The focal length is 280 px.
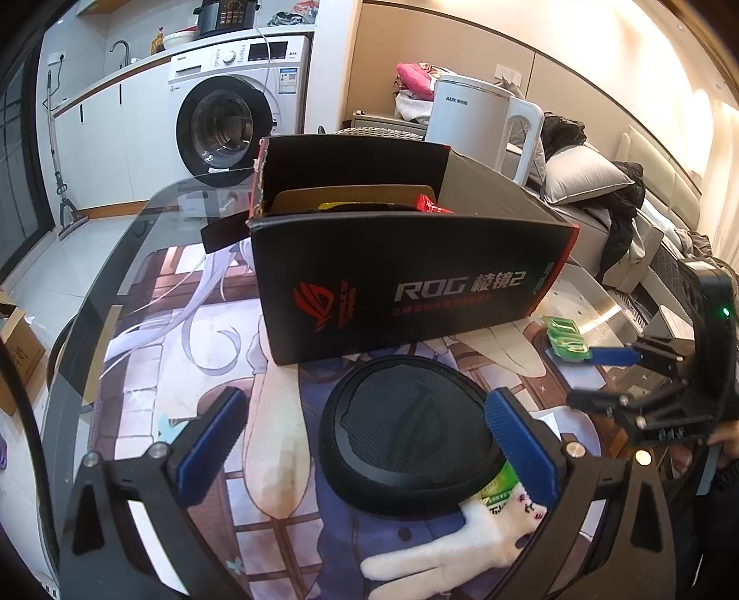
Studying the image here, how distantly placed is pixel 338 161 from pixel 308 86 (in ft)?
2.909

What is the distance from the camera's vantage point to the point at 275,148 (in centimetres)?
26.5

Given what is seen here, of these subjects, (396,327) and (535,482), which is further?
(396,327)

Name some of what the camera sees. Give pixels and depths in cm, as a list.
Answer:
- black oval case [410,434]: 12.7 cm
- black ROG cardboard box [396,273]: 15.2 cm
- white kettle [485,124]: 34.4 cm
- green packet [500,486]: 12.6 cm
- white plush toy [457,540]: 9.4 cm

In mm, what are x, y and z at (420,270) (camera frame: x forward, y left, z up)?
(156, -29, 20)

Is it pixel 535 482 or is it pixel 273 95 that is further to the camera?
pixel 273 95

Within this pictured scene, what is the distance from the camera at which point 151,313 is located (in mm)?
196

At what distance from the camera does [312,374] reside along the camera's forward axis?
0.600ft

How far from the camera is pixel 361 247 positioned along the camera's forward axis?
133mm

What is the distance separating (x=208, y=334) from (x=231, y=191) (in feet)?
1.301

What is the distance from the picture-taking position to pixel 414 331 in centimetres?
19.9

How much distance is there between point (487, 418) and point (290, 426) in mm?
110

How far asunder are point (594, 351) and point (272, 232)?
28.2cm

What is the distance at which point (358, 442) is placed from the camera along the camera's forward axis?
122 millimetres

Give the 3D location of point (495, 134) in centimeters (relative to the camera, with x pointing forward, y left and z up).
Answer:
(35.5, -20.2, 27.3)

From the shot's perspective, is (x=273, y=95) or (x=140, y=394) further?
(x=273, y=95)

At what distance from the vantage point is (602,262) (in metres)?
1.061

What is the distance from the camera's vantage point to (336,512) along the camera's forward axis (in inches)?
4.72
